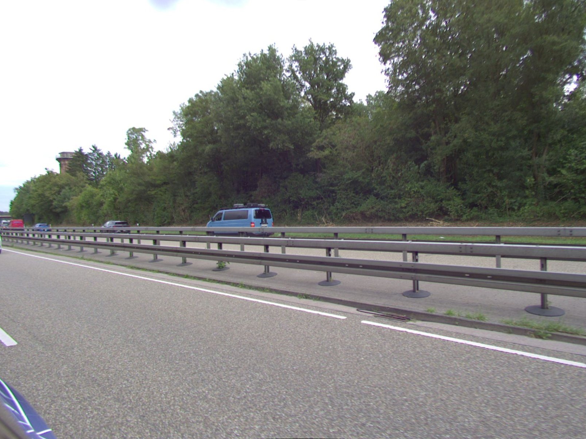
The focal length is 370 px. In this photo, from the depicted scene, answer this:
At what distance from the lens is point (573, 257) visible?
4.92m

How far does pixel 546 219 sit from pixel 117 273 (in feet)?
70.2

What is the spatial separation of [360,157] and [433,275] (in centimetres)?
2796

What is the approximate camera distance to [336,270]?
7.36m

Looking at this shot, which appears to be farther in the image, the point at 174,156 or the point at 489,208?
the point at 174,156

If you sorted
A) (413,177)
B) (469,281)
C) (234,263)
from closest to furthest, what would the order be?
(469,281), (234,263), (413,177)

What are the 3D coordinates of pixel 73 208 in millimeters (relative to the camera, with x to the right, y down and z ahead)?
(-43860, -2144, 74543)

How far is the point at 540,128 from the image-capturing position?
68.8 feet

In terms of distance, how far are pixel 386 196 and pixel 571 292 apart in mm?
23257

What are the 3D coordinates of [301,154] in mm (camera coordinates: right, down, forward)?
(752, -5758, 33386)

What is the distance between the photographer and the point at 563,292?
15.7 ft

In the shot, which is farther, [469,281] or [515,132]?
[515,132]

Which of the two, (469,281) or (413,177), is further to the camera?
(413,177)

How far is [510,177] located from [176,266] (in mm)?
19896

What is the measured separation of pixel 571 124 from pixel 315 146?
56.0 feet

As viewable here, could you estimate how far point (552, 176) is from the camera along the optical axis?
72.5 ft

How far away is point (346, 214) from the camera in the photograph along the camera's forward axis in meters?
28.8

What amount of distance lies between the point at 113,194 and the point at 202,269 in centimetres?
5333

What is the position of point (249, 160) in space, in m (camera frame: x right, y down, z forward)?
(-4.18, -5.56, 35.27)

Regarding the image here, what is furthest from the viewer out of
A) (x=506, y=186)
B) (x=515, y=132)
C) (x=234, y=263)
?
(x=506, y=186)

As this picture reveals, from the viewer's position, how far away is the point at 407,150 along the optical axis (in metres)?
27.4

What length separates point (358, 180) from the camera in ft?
91.0

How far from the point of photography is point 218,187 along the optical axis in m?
40.3
